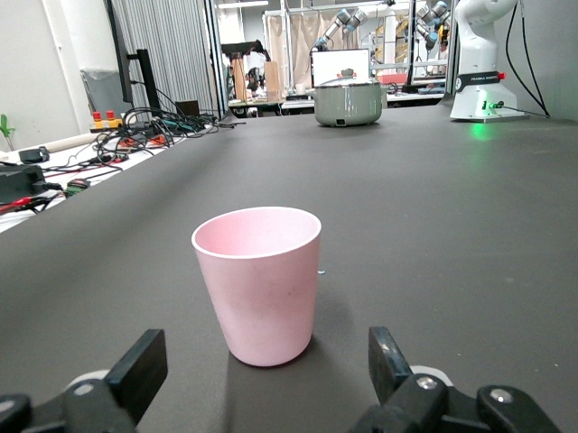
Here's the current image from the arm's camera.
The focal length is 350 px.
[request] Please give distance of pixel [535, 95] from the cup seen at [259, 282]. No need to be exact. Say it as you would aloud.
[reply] one thousand two hundred seventy-six millimetres
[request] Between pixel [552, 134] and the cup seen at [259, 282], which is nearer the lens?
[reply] the cup seen at [259, 282]
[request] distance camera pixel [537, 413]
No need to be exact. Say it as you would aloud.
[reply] ninety-two millimetres
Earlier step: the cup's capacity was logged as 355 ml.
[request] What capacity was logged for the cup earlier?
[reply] The cup's capacity was logged as 355 ml.
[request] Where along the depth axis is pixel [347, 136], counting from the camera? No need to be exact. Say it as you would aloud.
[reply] one thousand thirty millimetres
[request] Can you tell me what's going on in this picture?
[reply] A pink cup stands on a dark grey table in front of a pair of black gripper fingers, with a rice-cooker-like pot, tangled cables and robot arms in the background.
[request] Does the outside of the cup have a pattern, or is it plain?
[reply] Plain, with no pattern
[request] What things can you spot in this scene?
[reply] I can see a pink cup, a grey-green pot-like appliance, white robot arms, tangled cables, a monitor, a laptop-like screen and black gripper fingers.
